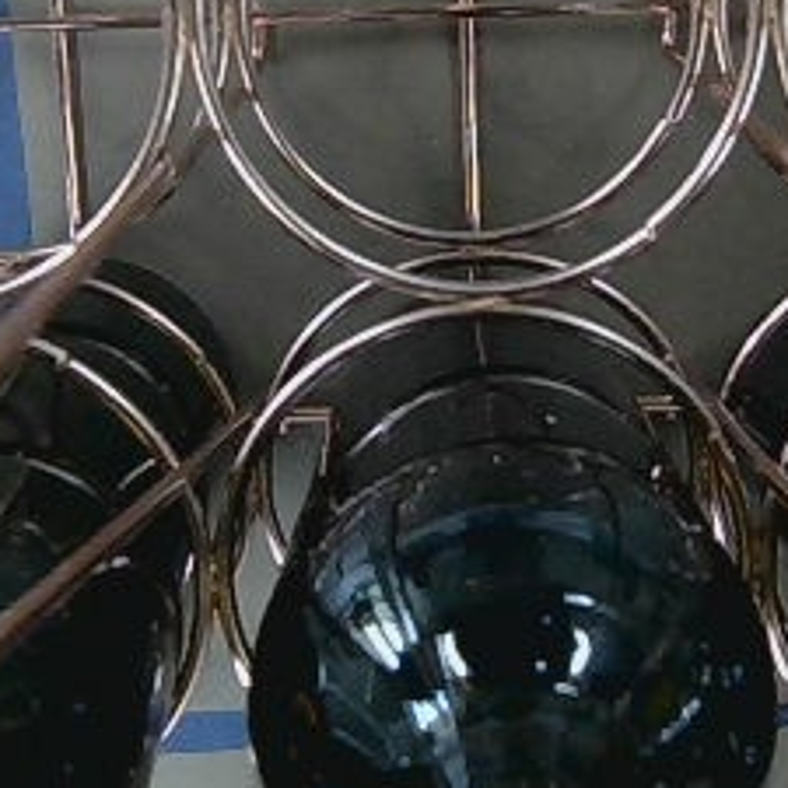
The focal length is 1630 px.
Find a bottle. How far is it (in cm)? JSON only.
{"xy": [509, 691], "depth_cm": 19.0}
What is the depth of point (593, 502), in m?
0.211
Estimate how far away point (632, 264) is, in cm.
36.3
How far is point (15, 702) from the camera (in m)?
0.202
